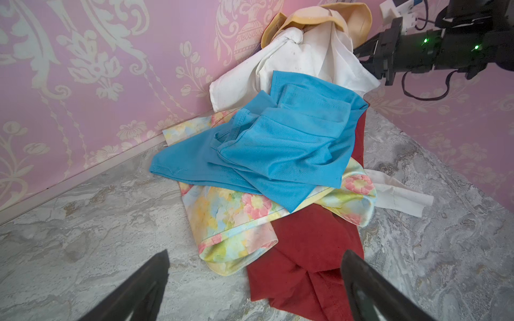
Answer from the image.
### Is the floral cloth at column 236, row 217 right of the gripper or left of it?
Left, judging by the image.

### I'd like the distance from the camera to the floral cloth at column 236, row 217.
That's 24.8 cm.

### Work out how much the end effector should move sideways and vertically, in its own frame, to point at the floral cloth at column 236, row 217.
Move 2.3 cm left and 9.2 cm down.

